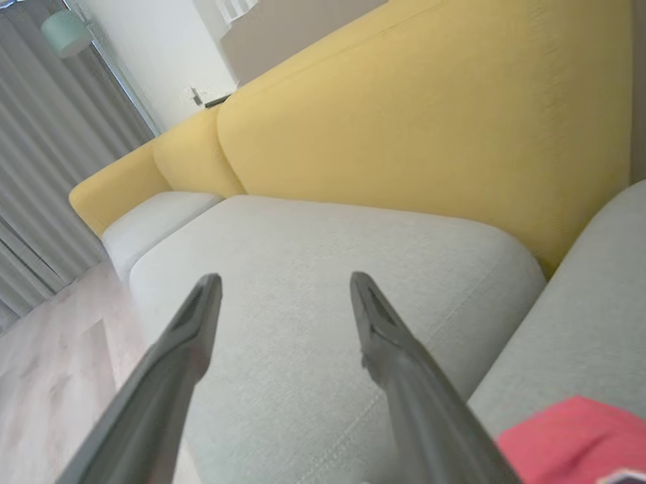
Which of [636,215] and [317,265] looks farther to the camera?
[317,265]

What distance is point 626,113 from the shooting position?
60.7 cm

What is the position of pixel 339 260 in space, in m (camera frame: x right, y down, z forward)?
(0.028, 0.033, 0.577)

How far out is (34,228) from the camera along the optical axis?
2.462m

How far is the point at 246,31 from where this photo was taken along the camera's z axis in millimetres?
1277

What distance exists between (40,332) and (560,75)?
281.6 cm

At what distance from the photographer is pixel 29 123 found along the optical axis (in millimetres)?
2373

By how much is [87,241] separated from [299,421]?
3.131 meters

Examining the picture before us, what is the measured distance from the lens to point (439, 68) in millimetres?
534

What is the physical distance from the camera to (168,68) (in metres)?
1.902

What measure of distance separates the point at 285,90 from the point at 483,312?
0.693 metres

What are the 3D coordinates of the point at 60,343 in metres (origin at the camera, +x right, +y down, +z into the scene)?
(-1.482, 0.578, 1.666)

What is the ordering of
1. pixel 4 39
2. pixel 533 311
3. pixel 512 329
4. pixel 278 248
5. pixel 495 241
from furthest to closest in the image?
1. pixel 4 39
2. pixel 278 248
3. pixel 495 241
4. pixel 512 329
5. pixel 533 311

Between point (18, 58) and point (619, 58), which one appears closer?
point (619, 58)

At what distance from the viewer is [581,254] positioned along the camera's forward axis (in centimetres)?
41.6

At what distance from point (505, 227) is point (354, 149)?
1.125 ft

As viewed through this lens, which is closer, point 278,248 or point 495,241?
point 495,241

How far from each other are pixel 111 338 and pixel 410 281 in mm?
1588

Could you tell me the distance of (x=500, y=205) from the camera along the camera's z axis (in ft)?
1.934

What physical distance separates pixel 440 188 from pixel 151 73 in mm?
2272

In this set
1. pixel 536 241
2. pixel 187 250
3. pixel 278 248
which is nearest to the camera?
pixel 536 241

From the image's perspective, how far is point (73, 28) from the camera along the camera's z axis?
208.4cm

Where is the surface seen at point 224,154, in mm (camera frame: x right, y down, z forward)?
(-404, -359, 1338)
